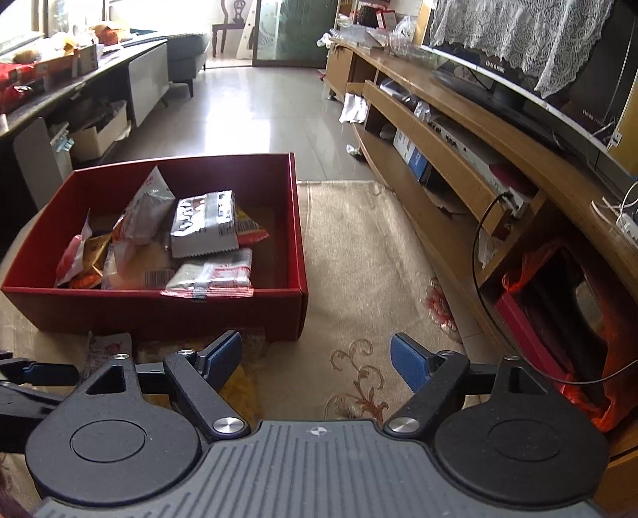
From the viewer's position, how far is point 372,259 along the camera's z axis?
30.3cm

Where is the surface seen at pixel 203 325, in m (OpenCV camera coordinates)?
(-0.084, 0.041, 0.202)

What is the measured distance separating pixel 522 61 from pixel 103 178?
824 millimetres

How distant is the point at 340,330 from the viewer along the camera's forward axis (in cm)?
24.9

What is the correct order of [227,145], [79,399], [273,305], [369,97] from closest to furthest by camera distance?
[79,399]
[273,305]
[369,97]
[227,145]

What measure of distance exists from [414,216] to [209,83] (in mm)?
1781

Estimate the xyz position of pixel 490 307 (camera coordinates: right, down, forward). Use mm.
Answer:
(308, 70, 473)

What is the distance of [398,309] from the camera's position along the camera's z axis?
26.8cm

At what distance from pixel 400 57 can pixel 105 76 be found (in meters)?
1.059

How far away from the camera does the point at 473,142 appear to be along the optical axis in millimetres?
489

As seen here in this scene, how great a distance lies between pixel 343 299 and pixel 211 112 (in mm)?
1351

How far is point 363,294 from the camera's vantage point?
275mm

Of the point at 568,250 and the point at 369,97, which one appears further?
the point at 369,97

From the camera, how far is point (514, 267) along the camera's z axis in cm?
43.6

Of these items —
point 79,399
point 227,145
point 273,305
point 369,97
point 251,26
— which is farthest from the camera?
point 251,26

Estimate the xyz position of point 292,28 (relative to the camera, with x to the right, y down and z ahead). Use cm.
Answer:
(-23.7, -206.1, 193.5)

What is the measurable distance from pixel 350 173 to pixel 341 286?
29.65 inches

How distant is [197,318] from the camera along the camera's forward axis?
0.634ft

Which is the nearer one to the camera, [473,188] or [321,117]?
[473,188]

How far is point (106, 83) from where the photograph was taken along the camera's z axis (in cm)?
65.2

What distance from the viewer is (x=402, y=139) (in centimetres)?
80.4

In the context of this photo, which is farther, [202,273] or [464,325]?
[464,325]

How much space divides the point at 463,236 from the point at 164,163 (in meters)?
0.592
